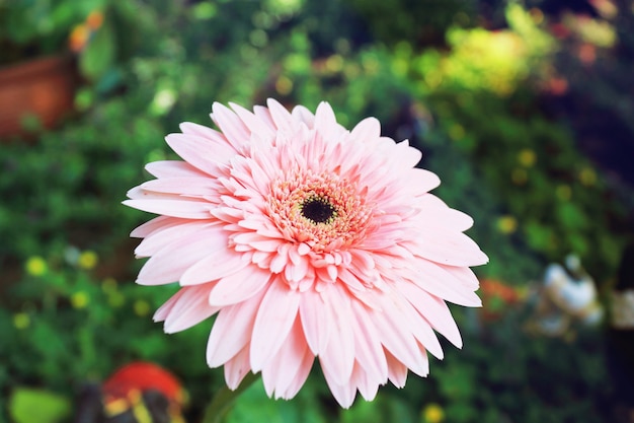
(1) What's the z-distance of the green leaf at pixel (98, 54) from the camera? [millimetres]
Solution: 765 millimetres
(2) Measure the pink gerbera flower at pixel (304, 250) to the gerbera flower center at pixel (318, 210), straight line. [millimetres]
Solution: 21 millimetres
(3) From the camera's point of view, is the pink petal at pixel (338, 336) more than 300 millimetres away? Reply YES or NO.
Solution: NO
